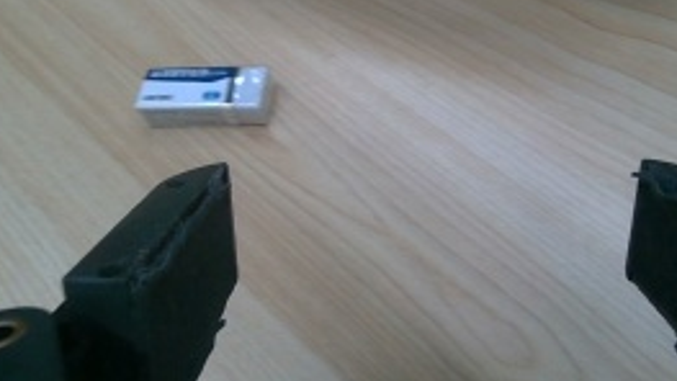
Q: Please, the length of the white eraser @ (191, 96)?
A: A ruler laid along the white eraser @ (191, 96) would read about 4.5 centimeters.
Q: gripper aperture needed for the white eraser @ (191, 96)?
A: For the white eraser @ (191, 96), the width is 1.9 centimeters.
